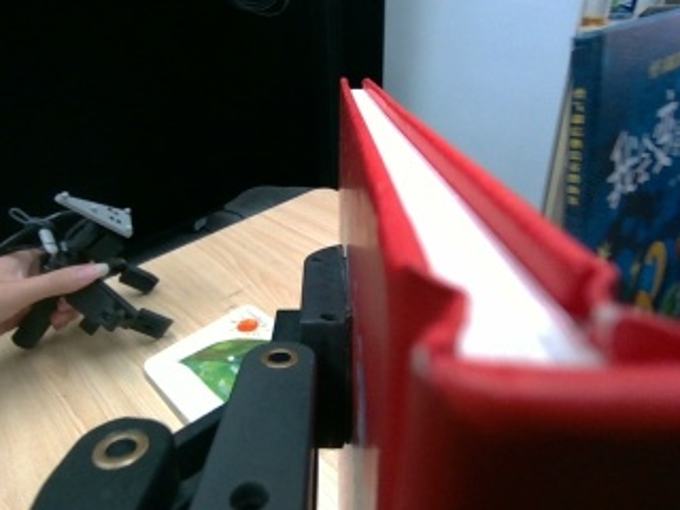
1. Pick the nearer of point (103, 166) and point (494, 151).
point (103, 166)
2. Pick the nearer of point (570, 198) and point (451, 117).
point (570, 198)
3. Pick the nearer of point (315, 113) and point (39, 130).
point (39, 130)
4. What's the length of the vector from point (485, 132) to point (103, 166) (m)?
1.28
